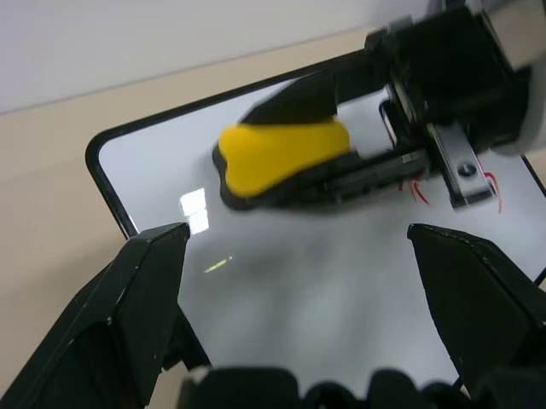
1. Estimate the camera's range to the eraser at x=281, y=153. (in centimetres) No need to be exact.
About 14 centimetres.
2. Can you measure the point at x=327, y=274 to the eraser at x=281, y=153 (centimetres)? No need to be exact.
About 6 centimetres.
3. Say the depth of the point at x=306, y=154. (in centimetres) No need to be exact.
About 14 centimetres.
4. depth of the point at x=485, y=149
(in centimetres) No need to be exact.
About 14 centimetres.
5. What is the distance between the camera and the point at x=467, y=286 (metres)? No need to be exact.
About 0.08 metres.
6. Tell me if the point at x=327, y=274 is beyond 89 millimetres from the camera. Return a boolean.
True
